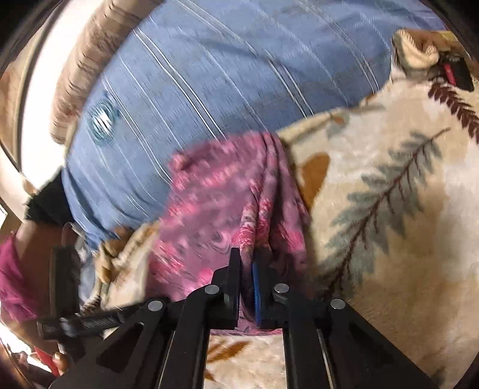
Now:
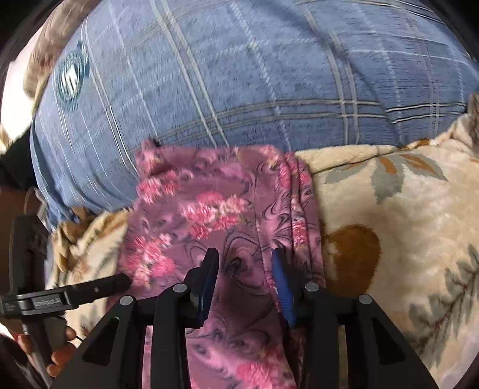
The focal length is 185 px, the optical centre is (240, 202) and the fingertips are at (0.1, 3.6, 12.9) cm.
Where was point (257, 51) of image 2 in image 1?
[229, 79]
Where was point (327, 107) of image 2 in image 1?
[282, 98]
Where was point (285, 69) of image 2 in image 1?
[249, 85]
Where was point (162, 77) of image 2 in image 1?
[177, 108]
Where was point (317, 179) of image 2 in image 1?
[289, 145]
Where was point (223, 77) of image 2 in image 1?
[215, 100]
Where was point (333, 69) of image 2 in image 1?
[277, 74]
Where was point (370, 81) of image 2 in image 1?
[304, 72]
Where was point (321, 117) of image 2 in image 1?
[280, 106]
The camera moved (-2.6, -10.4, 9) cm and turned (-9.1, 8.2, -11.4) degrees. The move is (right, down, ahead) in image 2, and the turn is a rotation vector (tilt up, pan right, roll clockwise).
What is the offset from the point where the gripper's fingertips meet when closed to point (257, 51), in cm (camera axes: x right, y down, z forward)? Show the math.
Match in image 1: (229, 79)
Lens distortion: too large to triangulate
Estimated depth ≈ 15.1 cm
Right of the camera ≈ 1.8 cm
Down from the camera ≈ -16.4 cm
From the fingertips = (right, down, depth) - fingertips = (1.8, -16.4, 15.1) - (0.1, 3.6, 12.9) = (1.7, -20.0, 2.2) cm
Between the fingers? no
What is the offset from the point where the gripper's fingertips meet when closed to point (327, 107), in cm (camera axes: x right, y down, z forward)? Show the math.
Match in image 1: (282, 98)
Lens distortion: too large to triangulate
Estimated depth ≈ 17.5 cm
Right of the camera ≈ 10.0 cm
Down from the camera ≈ -10.9 cm
From the fingertips = (right, down, depth) - fingertips = (10.0, -10.9, 17.5) - (0.1, 3.6, 12.9) = (9.9, -14.5, 4.6) cm
Between the fingers? no
